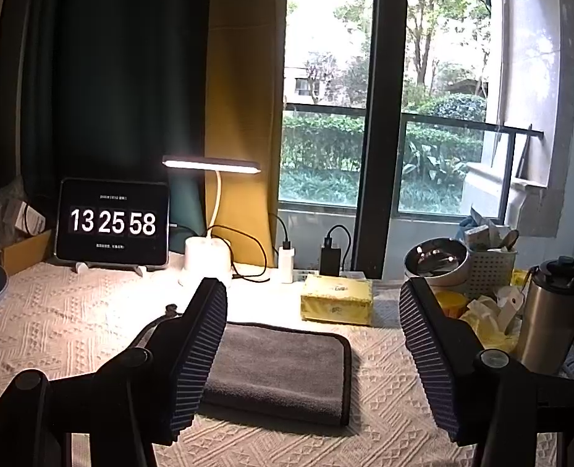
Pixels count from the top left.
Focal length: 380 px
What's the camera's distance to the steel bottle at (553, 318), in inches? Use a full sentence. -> The steel bottle at (553, 318) has a depth from the camera of 15 in.
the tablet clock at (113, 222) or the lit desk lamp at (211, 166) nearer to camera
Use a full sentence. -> Of the lit desk lamp at (211, 166) and the tablet clock at (113, 222), the one nearer the lens is the lit desk lamp.
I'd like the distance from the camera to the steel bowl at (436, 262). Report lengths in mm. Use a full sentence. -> Looking through the camera, the steel bowl at (436, 262) is about 663 mm away.
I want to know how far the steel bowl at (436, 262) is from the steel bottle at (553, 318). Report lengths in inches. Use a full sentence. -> Going straight from the steel bowl at (436, 262) to the steel bottle at (553, 318) covers 11 in.
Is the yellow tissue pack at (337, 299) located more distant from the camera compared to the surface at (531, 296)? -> yes
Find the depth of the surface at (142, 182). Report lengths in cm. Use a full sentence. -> In camera coordinates, the surface at (142, 182) has a depth of 77 cm.
